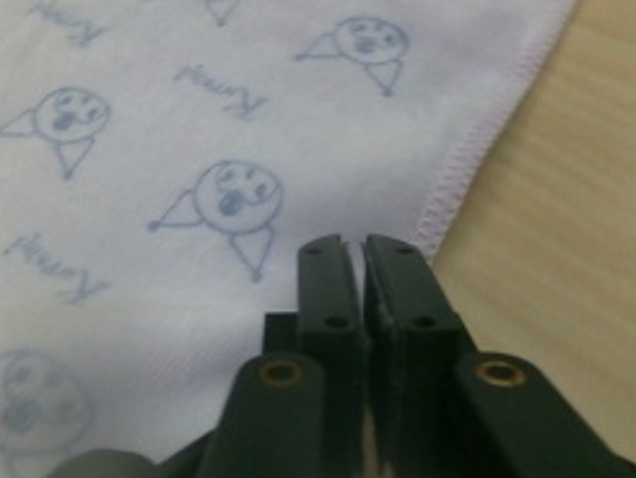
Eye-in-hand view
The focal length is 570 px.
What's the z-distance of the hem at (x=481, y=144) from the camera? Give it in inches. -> 5.0 inches
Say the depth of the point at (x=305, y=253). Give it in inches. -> 3.8 inches
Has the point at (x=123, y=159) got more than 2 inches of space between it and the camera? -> Yes
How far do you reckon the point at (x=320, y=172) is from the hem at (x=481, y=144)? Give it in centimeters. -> 3.6 centimeters
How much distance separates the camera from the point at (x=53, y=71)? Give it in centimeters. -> 17.0 centimeters
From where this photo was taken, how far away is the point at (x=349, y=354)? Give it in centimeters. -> 7.4 centimeters
